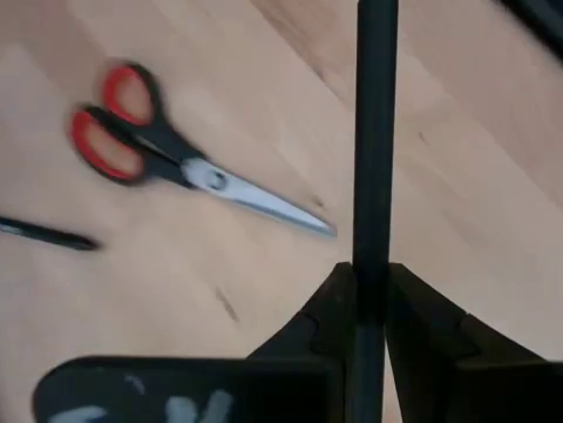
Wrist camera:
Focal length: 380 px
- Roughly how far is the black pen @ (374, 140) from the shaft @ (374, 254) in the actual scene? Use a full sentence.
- The distance separating the black pen @ (374, 140) and the shaft @ (374, 254) is roughly 3 centimeters.
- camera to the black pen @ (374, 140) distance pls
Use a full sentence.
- The camera is separated from the black pen @ (374, 140) by 9 centimeters.
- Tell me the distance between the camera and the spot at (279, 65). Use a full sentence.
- The spot at (279, 65) lies at roughly 23 centimeters from the camera.
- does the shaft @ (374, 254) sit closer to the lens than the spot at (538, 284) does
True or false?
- True.
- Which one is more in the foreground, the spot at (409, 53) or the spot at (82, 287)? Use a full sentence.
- Weighing the spot at (409, 53) against the spot at (82, 287) for camera distance, the nearer is the spot at (409, 53).
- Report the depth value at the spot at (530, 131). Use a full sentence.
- In camera coordinates, the spot at (530, 131) has a depth of 18 centimeters.
